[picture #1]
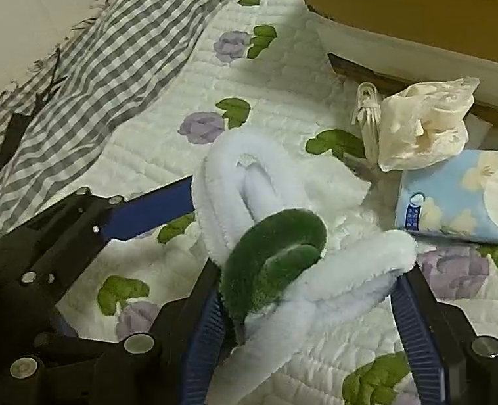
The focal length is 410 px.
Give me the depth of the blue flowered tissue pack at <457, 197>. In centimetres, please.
20.4

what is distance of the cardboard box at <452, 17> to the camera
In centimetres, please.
19.2

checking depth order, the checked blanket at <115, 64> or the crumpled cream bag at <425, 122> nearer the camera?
crumpled cream bag

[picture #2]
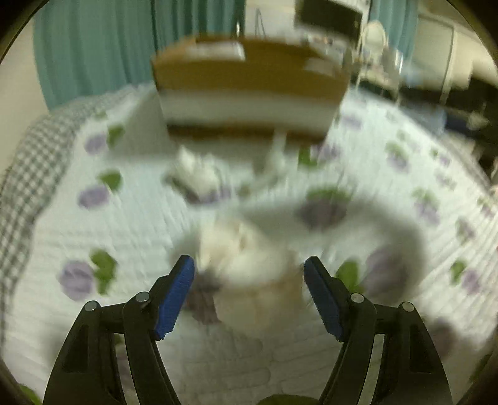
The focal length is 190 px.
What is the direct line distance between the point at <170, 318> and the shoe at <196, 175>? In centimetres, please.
13.3

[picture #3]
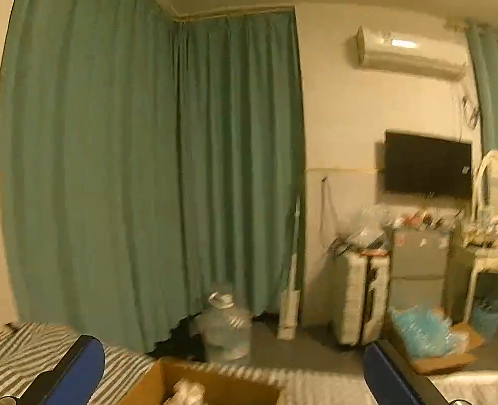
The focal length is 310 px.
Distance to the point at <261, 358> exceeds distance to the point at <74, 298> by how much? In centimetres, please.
67.0

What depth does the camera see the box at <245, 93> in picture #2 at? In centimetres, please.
17.2

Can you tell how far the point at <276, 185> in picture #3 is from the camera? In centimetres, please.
225.0

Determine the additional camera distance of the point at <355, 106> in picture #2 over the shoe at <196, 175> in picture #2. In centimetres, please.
13.3

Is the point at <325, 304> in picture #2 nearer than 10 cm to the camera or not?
yep

